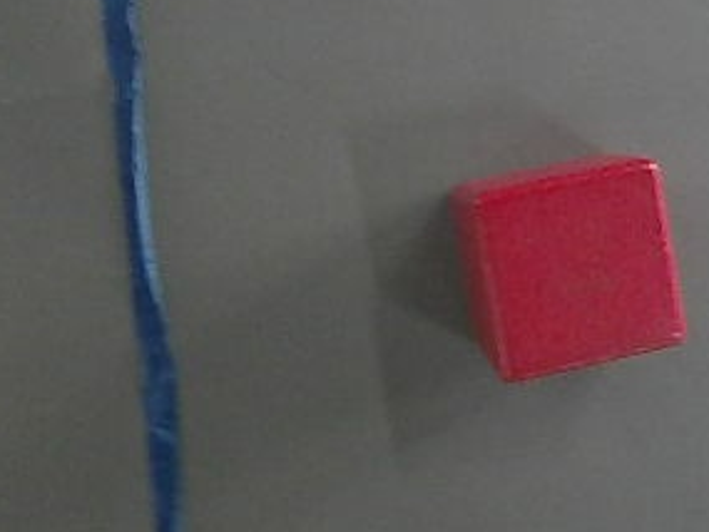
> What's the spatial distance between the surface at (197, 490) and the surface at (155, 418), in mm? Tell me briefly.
Around 24 mm.
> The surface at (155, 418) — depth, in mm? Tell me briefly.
341 mm or so.
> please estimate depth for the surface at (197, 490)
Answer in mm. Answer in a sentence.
It's 345 mm away.
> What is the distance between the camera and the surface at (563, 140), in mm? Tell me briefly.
Roughly 338 mm from the viewpoint.
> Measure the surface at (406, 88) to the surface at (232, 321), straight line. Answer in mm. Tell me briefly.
Best guess: 83 mm.
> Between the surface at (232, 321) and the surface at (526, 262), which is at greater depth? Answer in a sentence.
The surface at (232, 321) is farther.
